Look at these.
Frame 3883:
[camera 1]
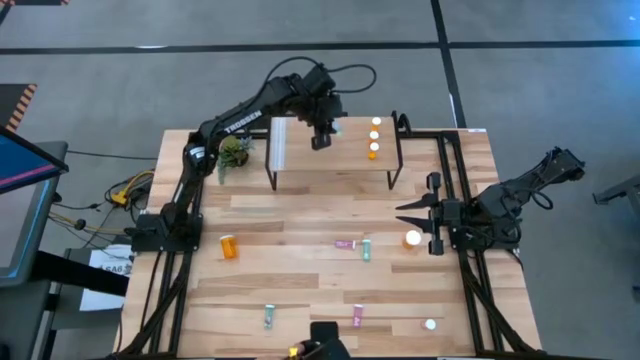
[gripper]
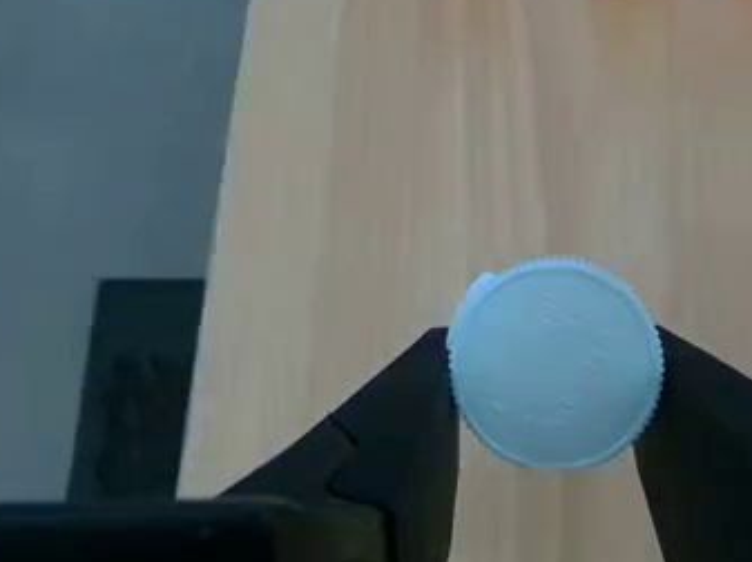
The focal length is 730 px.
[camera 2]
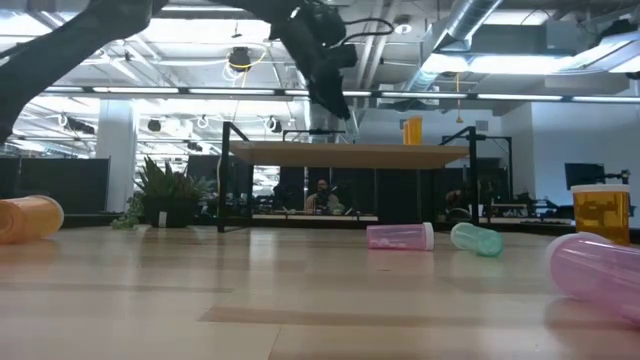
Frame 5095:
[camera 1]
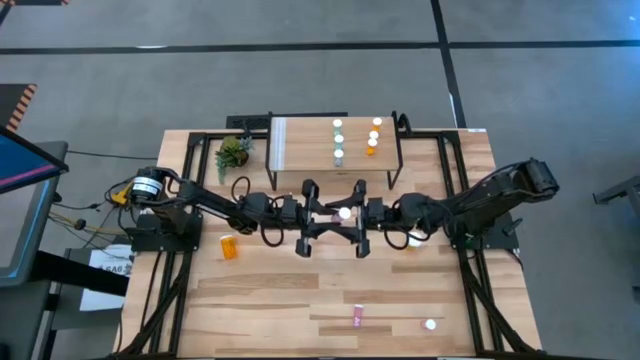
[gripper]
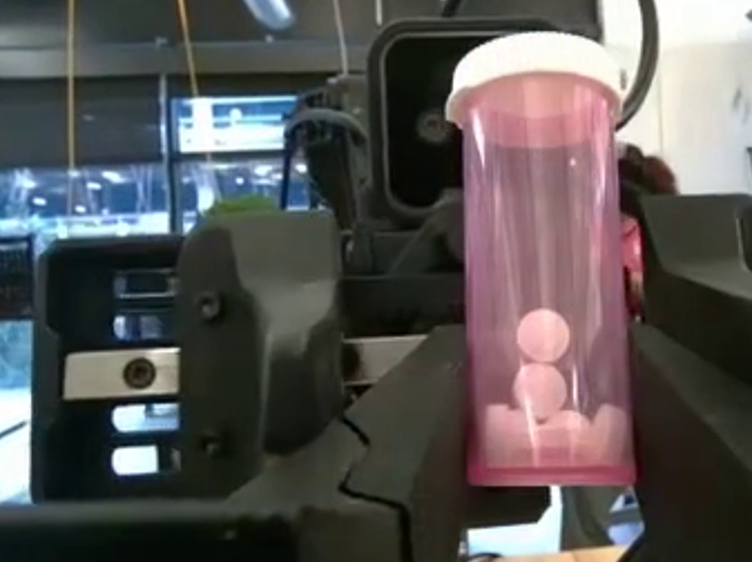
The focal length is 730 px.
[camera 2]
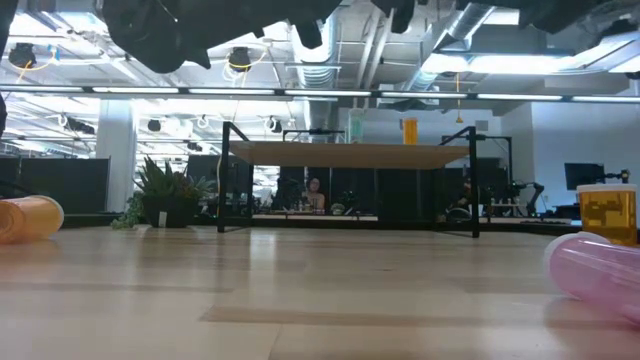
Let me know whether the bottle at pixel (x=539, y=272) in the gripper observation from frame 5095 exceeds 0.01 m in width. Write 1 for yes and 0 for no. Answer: 1
